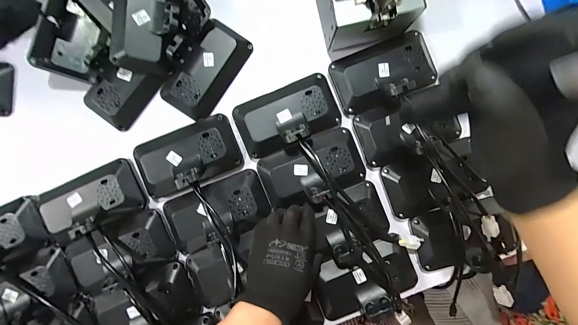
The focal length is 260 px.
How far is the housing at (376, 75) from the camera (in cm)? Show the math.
Endpoints: (336, 92), (430, 54)
Real span ≈ 15.5 cm
Apparent span = √((430 - 336)² + (92 - 54)²) = 101 px
Depth = focal length × real span / apparent span = 260 × 15.5 / 101 = 39.9 cm
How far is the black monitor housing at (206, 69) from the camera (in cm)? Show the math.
Endpoints: (233, 30), (179, 110)
Real span ≈ 15.6 cm
Apparent span = √((233 - 179)² + (110 - 30)²) = 97 px
Depth = focal length × real span / apparent span = 260 × 15.6 / 97 = 41.8 cm
